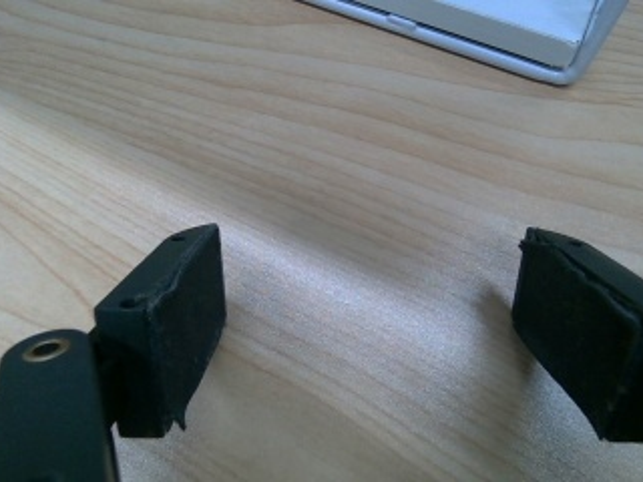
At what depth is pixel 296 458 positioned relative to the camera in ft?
0.295

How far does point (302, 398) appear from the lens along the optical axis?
95 millimetres

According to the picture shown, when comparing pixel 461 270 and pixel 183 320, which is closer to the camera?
pixel 183 320

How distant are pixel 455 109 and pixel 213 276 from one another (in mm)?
93

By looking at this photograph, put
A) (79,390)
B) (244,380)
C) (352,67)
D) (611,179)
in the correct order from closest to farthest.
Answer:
1. (79,390)
2. (244,380)
3. (611,179)
4. (352,67)

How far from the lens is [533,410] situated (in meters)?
0.093

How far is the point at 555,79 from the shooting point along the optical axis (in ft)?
0.443

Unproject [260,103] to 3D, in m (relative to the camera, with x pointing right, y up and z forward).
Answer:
(-0.019, 0.043, 0.137)

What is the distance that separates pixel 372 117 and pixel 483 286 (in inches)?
2.40

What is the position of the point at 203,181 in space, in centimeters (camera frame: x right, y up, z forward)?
(-3.3, 1.7, 12.4)

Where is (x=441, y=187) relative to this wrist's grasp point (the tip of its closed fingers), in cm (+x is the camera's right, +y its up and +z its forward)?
(2.1, 2.1, 0.9)

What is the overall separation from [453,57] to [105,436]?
14.6cm

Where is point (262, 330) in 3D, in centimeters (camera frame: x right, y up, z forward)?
(-1.4, -2.1, 10.3)

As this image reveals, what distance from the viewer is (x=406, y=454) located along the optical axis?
0.294 ft

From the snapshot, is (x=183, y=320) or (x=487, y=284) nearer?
(x=183, y=320)

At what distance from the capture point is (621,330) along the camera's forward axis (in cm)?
6.1

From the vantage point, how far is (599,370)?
6.6 centimetres

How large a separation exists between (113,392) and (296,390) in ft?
0.140

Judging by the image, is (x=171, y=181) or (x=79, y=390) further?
(x=171, y=181)

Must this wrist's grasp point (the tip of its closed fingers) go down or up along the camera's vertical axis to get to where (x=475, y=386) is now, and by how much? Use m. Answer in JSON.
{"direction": "down", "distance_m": 0.026}

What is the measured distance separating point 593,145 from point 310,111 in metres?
0.086

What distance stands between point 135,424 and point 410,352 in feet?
0.193

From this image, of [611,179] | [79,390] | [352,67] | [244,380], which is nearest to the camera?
[79,390]

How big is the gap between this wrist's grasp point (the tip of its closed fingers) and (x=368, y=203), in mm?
18

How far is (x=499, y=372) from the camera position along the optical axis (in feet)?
0.318

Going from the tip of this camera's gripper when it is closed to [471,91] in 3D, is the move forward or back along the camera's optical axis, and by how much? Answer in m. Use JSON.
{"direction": "forward", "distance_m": 0.026}

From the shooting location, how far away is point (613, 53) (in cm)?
14.6
